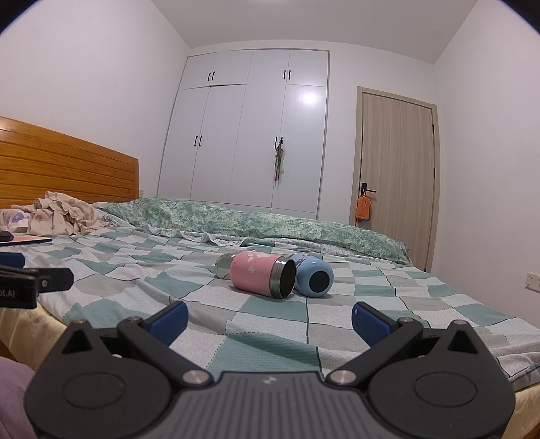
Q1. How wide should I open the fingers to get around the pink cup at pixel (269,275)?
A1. About 78 millimeters

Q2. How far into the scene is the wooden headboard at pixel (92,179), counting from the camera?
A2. About 1519 millimeters

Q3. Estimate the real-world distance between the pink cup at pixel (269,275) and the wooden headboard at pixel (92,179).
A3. About 1811 millimeters

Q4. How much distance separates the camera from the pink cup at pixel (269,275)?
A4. About 452 millimeters

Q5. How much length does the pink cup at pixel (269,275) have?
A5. About 131 millimeters

